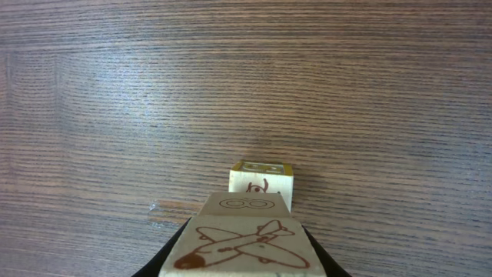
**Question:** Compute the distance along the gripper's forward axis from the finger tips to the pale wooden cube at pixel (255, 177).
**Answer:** 1.0 inches

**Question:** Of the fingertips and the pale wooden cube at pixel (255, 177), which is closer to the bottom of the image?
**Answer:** the fingertips

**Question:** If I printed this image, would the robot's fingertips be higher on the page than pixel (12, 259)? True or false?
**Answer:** true

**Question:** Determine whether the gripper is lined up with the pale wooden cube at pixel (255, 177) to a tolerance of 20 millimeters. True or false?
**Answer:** true

